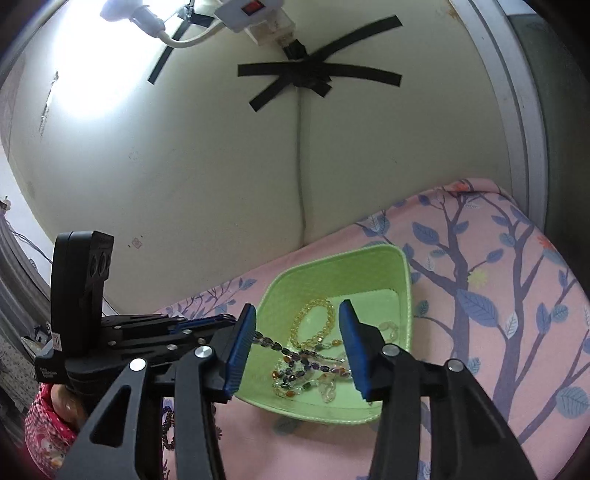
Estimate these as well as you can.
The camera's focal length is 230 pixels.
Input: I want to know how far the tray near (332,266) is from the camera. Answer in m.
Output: 0.263m.
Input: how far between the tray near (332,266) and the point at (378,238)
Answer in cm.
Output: It's about 10.3cm.
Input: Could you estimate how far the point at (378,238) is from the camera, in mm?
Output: The camera is 318mm from the point at (378,238).
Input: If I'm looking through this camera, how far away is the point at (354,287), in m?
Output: The depth is 0.260m.
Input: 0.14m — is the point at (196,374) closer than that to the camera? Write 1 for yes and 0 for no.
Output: 1
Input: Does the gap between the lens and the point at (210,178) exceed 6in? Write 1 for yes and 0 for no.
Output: 1
